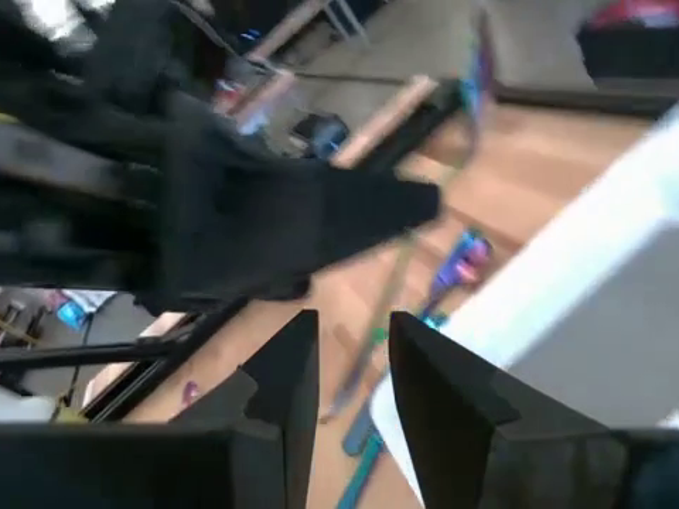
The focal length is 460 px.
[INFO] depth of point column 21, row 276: 9.0 centimeters.
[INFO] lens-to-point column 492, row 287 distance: 30.5 centimeters.
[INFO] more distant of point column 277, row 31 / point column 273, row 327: Point column 277, row 31.
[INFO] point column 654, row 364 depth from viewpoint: 25.8 centimeters.
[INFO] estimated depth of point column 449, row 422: 7.3 centimeters.
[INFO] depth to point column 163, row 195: 12.5 centimeters.
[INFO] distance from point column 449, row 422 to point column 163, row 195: 9.5 centimeters.
